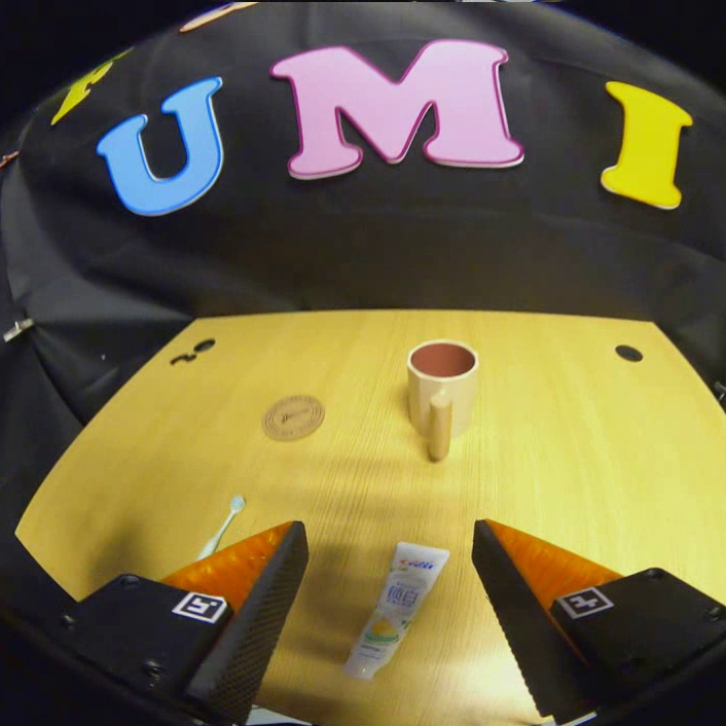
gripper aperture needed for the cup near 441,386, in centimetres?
about 7.0 cm
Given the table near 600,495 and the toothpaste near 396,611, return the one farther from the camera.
the table
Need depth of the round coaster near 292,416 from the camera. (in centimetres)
about 43.3 cm
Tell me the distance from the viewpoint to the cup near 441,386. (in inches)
about 12.8 in
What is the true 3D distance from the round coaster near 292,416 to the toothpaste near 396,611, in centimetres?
about 30.6 cm
